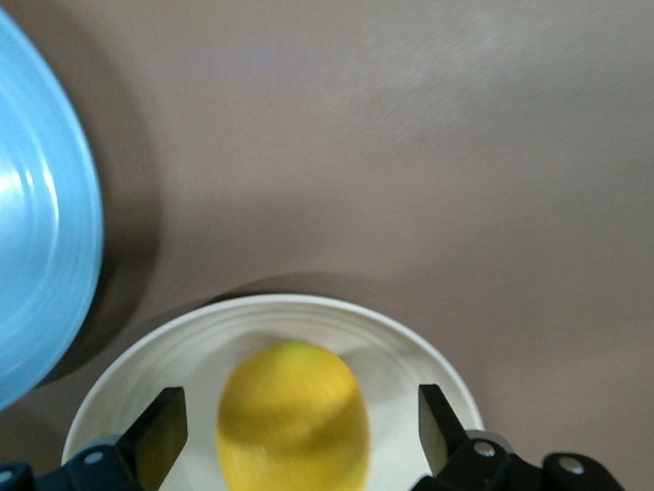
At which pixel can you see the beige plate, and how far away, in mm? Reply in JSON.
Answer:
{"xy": [409, 353], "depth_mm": 184}

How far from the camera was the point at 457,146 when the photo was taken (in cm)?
17.9

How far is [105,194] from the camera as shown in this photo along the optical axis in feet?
0.568

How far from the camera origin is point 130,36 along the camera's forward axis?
16.0cm

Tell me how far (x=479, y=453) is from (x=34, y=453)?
0.219 m

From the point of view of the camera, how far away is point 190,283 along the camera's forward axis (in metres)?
0.185

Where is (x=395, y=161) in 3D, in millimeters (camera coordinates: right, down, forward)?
(30, -39, 178)

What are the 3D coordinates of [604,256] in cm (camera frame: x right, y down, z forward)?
(13.7, 0.5, 19.6)

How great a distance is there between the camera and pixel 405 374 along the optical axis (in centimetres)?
19.0

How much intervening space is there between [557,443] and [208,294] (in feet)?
0.680

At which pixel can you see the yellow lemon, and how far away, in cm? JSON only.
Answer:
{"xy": [294, 413], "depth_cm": 15.5}

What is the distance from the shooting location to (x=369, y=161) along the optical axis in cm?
17.8

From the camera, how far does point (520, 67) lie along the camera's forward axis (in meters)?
0.172

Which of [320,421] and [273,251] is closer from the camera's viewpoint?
[320,421]

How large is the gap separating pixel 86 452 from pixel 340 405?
0.302ft

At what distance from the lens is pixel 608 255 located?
196 millimetres

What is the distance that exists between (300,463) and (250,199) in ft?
0.364

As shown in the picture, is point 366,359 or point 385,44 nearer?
point 385,44

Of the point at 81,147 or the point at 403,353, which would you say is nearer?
the point at 81,147
